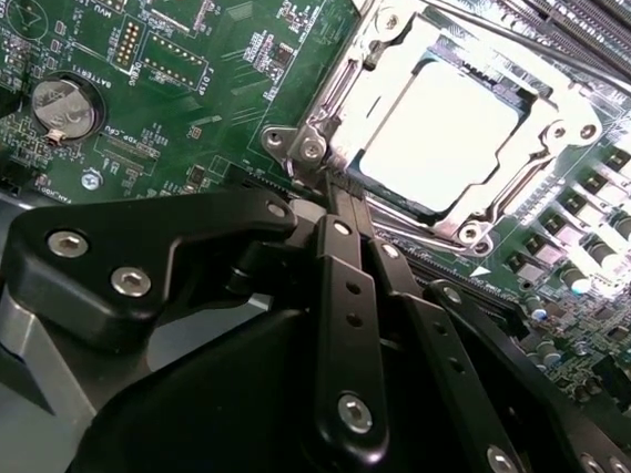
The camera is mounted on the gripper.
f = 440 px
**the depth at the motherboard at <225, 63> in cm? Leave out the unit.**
13.8

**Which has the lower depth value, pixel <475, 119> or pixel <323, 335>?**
pixel <323, 335>

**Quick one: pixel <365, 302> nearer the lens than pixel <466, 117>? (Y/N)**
Y

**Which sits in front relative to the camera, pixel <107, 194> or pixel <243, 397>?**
pixel <243, 397>

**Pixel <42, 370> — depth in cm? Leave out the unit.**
6.9

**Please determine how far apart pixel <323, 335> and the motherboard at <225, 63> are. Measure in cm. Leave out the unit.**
9.9

